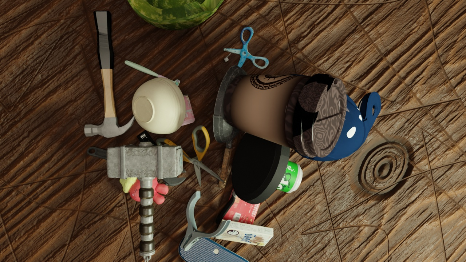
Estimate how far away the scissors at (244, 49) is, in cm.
94.4
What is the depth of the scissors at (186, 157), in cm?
88.7
